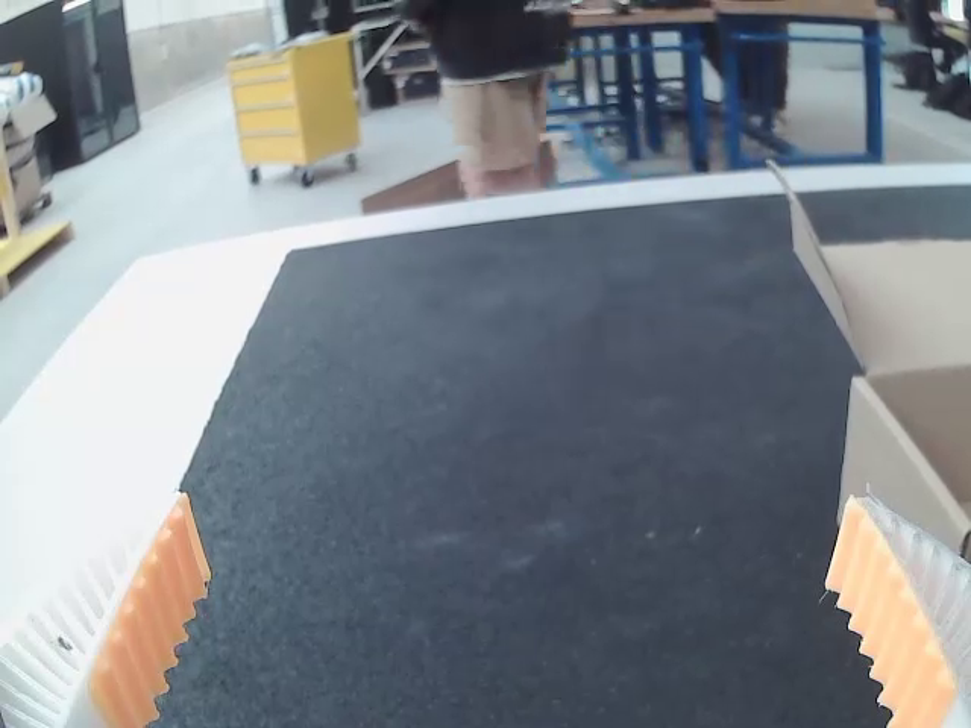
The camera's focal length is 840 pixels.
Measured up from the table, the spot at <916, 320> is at 9.8 centimeters.
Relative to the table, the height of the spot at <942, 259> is 10.9 centimeters.
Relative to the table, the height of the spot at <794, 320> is 0.0 centimeters.
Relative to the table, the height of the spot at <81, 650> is 20.5 centimeters.
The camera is 27.1 centimeters above the table.
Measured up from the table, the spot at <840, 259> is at 11.0 centimeters.
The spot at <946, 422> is 5.7 centimeters above the table.
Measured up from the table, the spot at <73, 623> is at 20.6 centimeters.
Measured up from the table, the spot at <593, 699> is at 0.0 centimeters.
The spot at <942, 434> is 5.0 centimeters above the table.
